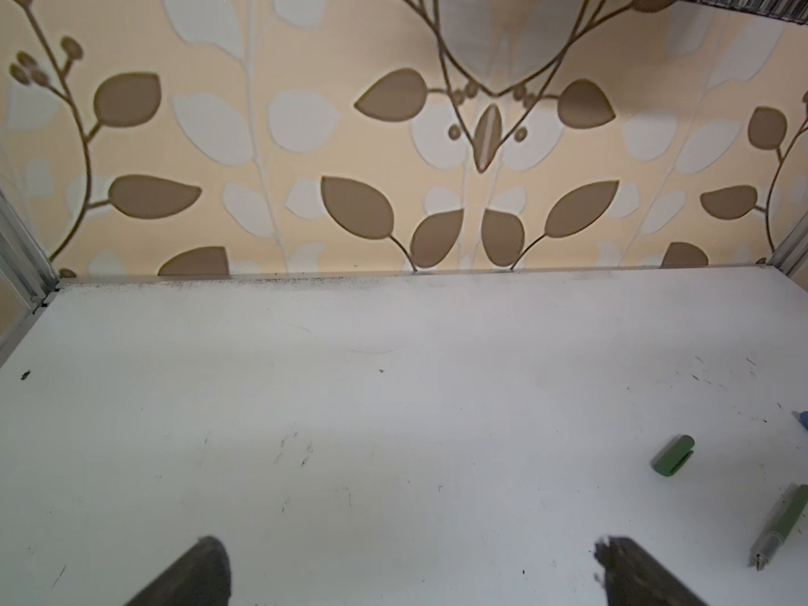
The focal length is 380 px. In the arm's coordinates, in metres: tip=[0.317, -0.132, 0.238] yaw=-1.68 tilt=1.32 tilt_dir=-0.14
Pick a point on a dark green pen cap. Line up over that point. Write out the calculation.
Dark green pen cap: at (672, 458)
Going straight down, the gripper lands: below the image
Gap right in the image ≈ 0.280 m
Gap up in the image ≈ 0.172 m
Image right, in the arm's axes = (cos(yaw), sin(yaw)) = (cos(-1.68), sin(-1.68)) = (-0.109, -0.994)
Image up, in the arm's axes = (-sin(yaw), cos(yaw)) = (0.994, -0.109)
Move = gap right × image right + gap up × image up = 0.280 × (-0.109, -0.994) + 0.172 × (0.994, -0.109) = (0.140, -0.297) m
Goal = tip + move = (0.317, -0.132) + (0.140, -0.297) = (0.457, -0.429) m
Length of the move = √(0.140² + (-0.297)²) = 0.328 m
Lined up before moving (within 0.02 m)? 0.328 ≥ 0.02, so no
